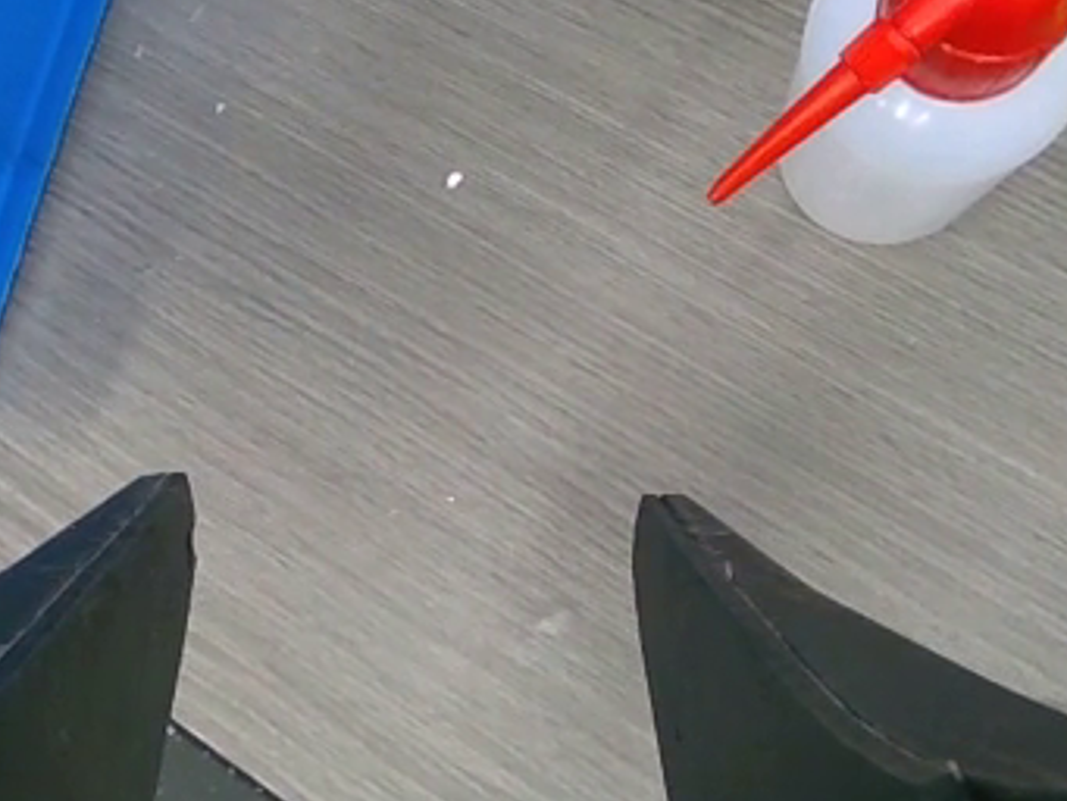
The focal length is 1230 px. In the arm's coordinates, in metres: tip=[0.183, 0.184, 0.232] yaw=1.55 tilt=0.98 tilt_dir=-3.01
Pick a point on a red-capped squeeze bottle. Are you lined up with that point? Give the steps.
Red-capped squeeze bottle: pixel (949, 39)
Going straight down, the gripper lands at: (587, 491)
Offset right in the image ≈ 0.078 m
Offset up in the image ≈ 0.083 m
Image right, in the arm's axes = (cos(yaw), sin(yaw)) = (cos(1.55), sin(1.55)) = (0.021, 1.000)
Image up, in the arm's axes = (-sin(yaw), cos(yaw)) = (-1.000, 0.021)
Move = offset right × image right + offset up × image up = 0.078 × (0.021, 1.000) + 0.083 × (-1.000, 0.021) = (-0.081, 0.080) m
New position = tip + move = (0.183, 0.184) + (-0.081, 0.080) = (0.102, 0.264) m
Length of the move = √((-0.081)² + 0.080²) = 0.114 m
Lined up (within 0.02 m)? 0.114 ≥ 0.02, so no
